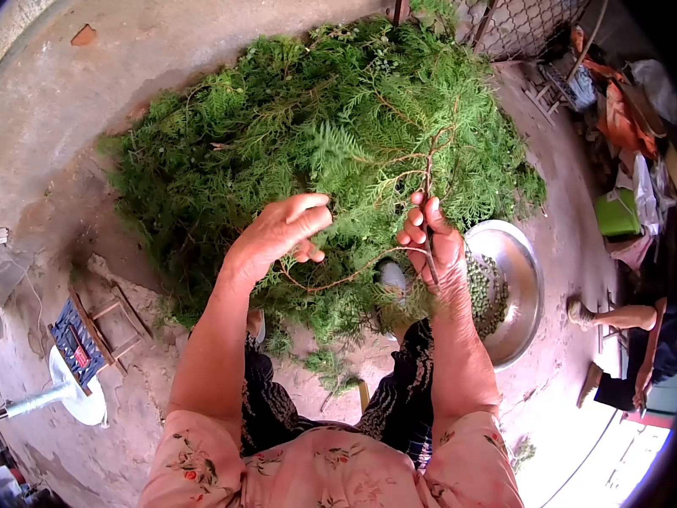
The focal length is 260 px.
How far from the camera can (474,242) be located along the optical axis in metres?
0.83

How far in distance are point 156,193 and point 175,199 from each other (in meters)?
0.06

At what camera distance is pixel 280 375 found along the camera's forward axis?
28.26 inches

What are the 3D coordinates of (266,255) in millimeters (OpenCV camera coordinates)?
(-76, 2, 266)

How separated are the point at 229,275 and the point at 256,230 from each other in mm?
56

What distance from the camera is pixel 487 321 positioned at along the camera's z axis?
0.81 meters

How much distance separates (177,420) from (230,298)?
15.9 cm

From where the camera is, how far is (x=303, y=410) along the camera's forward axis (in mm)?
713

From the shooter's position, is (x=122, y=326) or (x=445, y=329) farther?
(x=122, y=326)

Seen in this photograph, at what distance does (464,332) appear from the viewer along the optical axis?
0.29m

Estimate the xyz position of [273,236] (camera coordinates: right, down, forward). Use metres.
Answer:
(-0.067, -0.018, 0.264)

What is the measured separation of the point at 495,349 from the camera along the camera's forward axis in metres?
0.74

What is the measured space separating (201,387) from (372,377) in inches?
24.40

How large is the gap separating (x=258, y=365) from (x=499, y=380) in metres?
0.93

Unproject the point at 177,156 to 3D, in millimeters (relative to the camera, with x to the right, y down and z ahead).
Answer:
(-390, -242, 517)

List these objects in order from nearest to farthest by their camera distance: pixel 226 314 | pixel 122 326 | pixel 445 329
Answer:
pixel 226 314 → pixel 445 329 → pixel 122 326

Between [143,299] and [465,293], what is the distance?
90.7 centimetres

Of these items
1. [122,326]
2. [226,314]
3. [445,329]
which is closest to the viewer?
[226,314]

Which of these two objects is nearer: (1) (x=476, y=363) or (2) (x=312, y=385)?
(1) (x=476, y=363)

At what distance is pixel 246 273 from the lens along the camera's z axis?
26.2cm

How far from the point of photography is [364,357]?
0.75 meters

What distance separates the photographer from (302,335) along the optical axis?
73.9 cm
